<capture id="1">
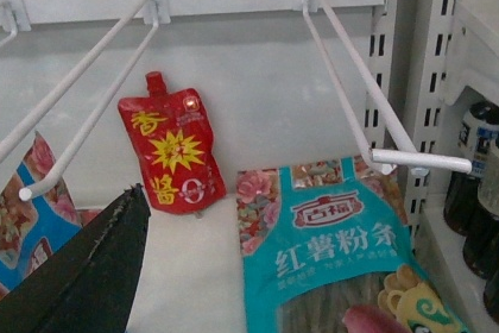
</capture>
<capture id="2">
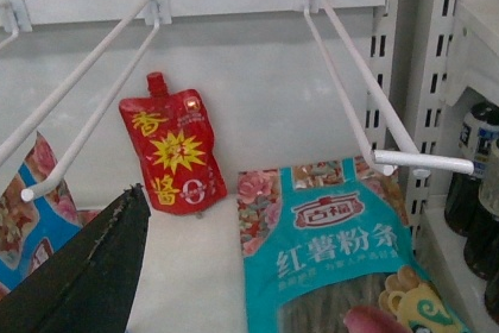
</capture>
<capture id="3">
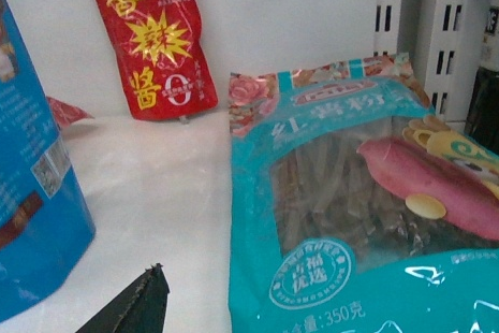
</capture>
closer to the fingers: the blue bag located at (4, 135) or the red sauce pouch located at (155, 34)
the blue bag
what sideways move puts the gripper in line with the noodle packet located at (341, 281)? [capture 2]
right 31 mm
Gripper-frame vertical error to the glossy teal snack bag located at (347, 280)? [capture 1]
down 285 mm
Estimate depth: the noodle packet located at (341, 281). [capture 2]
429 mm
